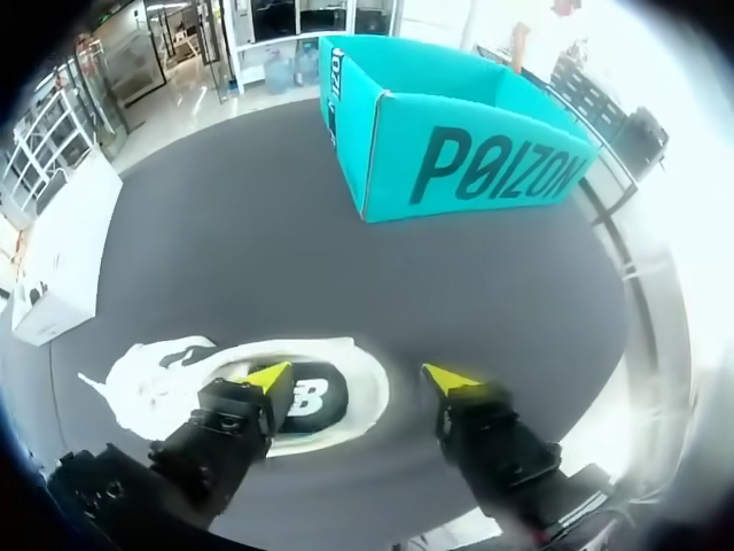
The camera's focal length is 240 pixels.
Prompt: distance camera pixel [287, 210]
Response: about 0.277 meters

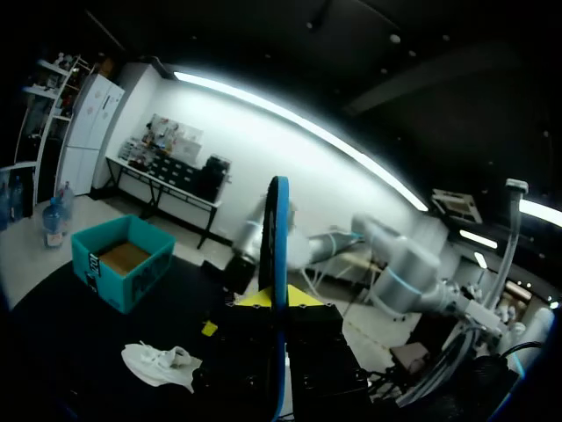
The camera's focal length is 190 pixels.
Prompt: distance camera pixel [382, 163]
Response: about 2.893 meters

